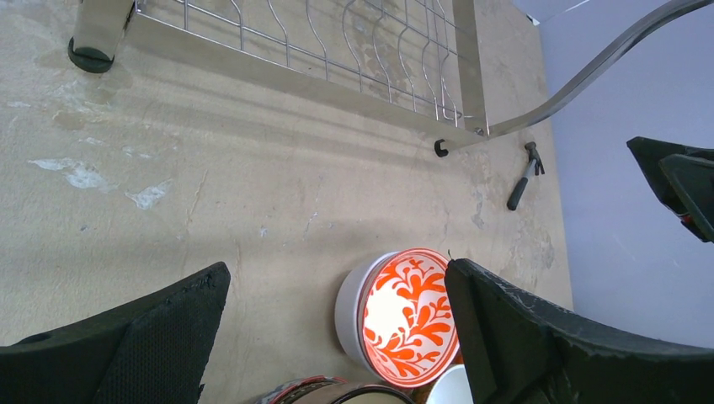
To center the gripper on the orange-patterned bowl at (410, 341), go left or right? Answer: right
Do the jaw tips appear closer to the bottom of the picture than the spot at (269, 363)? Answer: no
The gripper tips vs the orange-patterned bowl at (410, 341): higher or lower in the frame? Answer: higher
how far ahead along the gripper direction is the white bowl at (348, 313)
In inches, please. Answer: 2.0 in
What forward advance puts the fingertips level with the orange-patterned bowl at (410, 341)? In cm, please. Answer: 5.3 cm
